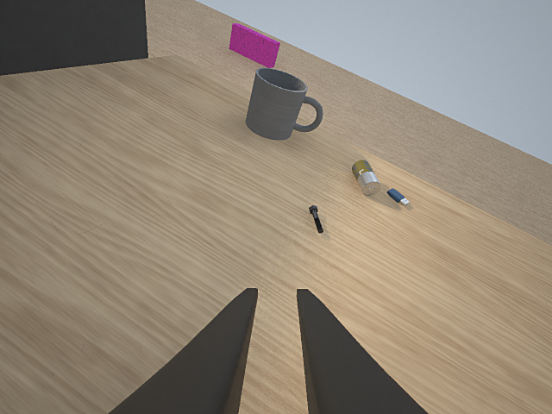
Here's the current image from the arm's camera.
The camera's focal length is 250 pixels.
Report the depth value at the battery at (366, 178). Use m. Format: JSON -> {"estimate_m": 0.338}
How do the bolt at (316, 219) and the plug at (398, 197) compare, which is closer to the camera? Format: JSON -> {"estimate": "bolt"}
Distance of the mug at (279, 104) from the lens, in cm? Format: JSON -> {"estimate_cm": 34.4}
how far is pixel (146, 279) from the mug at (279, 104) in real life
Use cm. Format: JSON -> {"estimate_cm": 27.3}
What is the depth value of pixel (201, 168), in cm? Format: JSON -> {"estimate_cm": 28.8}
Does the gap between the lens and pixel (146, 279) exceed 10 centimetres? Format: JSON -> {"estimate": true}
